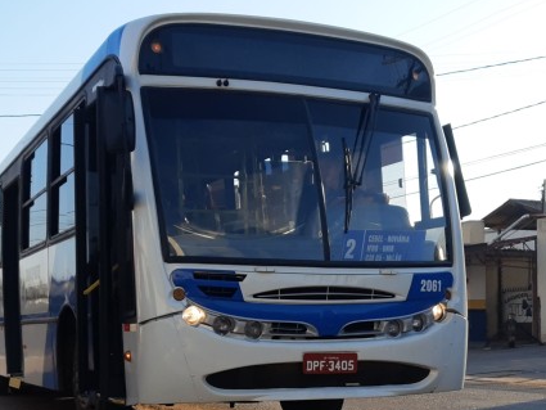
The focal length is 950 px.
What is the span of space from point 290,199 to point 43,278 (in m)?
3.59

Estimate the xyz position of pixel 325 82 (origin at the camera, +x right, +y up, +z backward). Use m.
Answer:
(0.43, 1.00, -7.88)

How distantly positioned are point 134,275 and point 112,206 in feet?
2.23

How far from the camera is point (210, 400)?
6826 millimetres

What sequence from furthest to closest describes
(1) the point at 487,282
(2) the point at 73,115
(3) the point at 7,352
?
(1) the point at 487,282 > (3) the point at 7,352 > (2) the point at 73,115

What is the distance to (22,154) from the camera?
37.2ft

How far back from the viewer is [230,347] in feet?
22.2

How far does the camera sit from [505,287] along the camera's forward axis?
33146 millimetres

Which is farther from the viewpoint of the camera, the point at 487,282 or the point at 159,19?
the point at 487,282

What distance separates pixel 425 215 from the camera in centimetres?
794

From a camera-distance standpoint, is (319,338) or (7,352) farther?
(7,352)

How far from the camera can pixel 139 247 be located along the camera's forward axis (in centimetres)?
701

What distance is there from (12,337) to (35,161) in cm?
256

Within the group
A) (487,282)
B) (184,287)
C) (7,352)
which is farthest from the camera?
(487,282)

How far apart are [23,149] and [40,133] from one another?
1040 millimetres

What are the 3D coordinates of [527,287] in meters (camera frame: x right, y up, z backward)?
(8.54, -2.77, -32.46)

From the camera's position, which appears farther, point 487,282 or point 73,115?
point 487,282

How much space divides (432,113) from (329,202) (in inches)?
58.2

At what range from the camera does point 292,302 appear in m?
7.01

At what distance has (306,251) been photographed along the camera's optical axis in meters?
7.24

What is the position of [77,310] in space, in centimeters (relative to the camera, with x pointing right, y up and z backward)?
(-172, -93, -829)

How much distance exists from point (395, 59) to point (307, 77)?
0.93m

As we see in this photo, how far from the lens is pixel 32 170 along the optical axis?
35.0 feet
